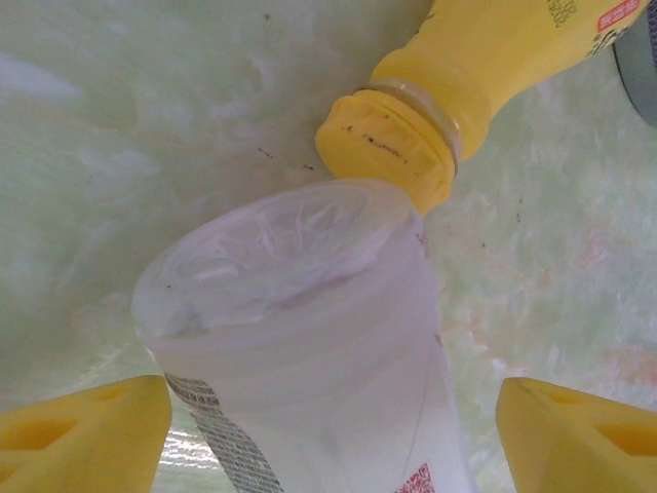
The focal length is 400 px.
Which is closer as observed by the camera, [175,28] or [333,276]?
[333,276]

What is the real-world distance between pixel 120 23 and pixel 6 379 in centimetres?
9.3

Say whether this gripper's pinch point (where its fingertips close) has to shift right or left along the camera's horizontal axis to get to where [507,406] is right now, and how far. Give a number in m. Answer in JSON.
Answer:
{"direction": "right", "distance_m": 0.039}

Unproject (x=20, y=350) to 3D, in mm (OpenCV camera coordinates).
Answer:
(-77, 26, 100)

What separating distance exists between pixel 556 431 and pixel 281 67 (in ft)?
0.387

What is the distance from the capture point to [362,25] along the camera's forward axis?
0.139 m

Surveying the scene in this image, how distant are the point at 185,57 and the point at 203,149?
2.5 centimetres

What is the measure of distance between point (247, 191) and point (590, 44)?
11.7cm

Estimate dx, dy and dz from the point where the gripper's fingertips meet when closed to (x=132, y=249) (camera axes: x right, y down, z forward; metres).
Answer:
(-0.055, -0.029, 0.015)

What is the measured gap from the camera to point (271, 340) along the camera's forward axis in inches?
2.62

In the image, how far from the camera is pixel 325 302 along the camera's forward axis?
0.227ft

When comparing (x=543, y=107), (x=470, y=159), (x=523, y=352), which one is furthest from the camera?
(x=523, y=352)

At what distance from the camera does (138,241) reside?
0.111 m

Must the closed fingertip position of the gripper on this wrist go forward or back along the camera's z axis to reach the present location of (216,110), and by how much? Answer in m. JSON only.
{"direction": "forward", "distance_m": 0.022}

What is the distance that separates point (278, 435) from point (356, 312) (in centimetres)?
2.6

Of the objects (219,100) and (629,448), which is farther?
(219,100)

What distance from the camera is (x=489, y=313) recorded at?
207 mm

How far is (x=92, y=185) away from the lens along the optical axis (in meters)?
0.103

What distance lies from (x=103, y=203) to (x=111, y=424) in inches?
2.30

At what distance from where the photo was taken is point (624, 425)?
0.070m

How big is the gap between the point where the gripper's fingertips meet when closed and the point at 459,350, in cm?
12.2

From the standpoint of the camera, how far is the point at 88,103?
0.100 meters

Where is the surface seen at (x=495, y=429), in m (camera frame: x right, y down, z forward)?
(0.095, 0.104, 0.228)

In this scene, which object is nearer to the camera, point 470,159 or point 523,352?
point 470,159

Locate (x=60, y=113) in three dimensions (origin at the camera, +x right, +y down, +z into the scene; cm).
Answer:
(-6.5, -3.2, 9.7)

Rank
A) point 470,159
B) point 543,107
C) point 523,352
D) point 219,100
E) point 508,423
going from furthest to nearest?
point 523,352 → point 543,107 → point 470,159 → point 219,100 → point 508,423

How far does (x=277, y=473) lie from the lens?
0.075 metres
